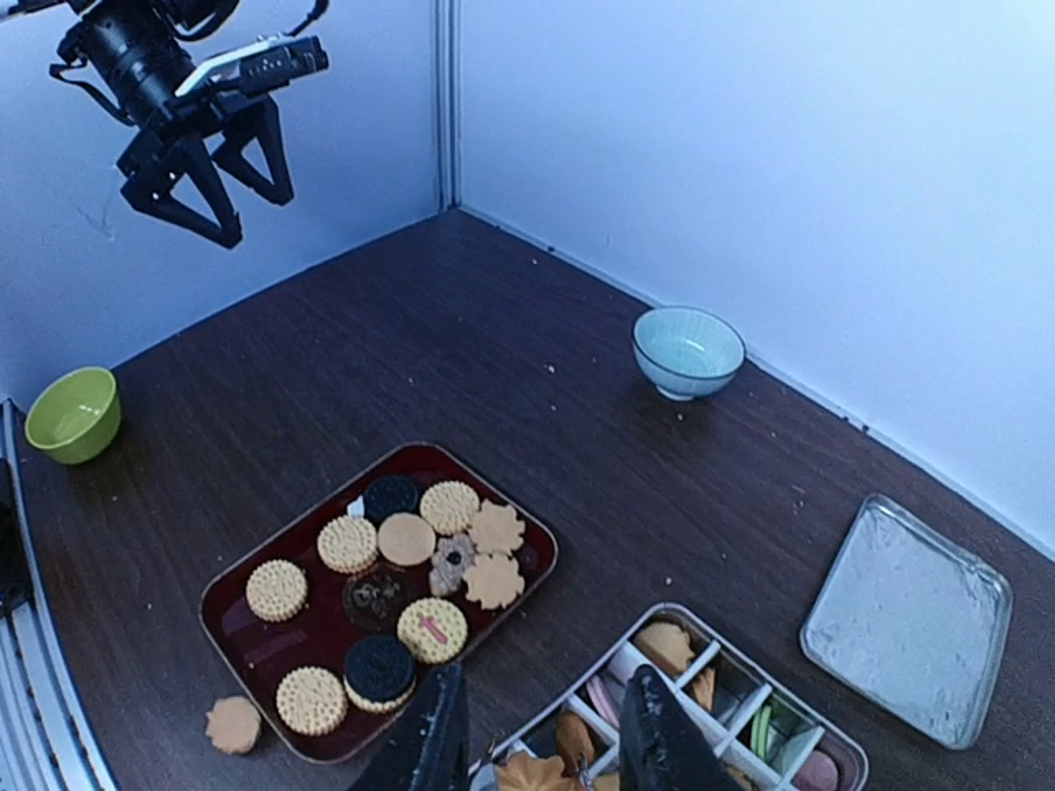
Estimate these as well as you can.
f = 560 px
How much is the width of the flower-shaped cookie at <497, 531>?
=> About 38 millimeters.
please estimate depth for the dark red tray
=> About 332 millimeters.
